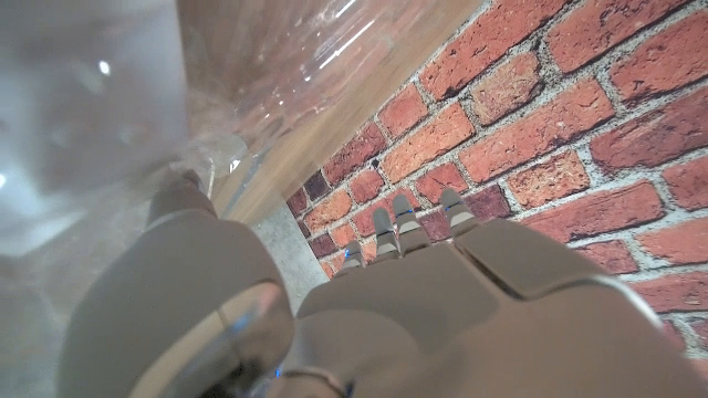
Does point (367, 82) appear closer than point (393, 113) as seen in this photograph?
Yes

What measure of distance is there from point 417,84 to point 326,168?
0.901 feet

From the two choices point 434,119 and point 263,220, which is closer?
point 434,119

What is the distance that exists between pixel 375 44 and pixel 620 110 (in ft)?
1.018

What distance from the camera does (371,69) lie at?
279mm

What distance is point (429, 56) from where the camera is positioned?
1.270 ft

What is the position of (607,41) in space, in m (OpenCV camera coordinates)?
(0.297, -0.172, 0.283)

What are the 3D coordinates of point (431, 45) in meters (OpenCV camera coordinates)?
(0.116, -0.204, 0.343)

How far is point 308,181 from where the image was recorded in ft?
2.175

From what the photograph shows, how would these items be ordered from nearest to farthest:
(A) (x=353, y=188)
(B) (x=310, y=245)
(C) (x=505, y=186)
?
(C) (x=505, y=186)
(A) (x=353, y=188)
(B) (x=310, y=245)

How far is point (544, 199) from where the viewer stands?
37.6cm

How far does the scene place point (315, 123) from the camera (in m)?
0.321

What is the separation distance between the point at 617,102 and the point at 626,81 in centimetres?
2.1

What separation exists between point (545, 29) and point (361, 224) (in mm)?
447

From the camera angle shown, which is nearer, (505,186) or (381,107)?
(505,186)

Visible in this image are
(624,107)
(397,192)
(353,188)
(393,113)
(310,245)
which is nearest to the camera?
(624,107)

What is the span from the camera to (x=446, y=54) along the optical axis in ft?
1.225

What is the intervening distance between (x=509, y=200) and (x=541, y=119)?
0.392 ft

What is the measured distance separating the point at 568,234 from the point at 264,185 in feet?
1.618

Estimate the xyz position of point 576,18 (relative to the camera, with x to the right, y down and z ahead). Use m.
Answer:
(0.267, -0.201, 0.288)

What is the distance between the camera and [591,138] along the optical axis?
321mm

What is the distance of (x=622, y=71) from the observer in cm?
28.5

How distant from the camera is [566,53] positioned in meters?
0.303
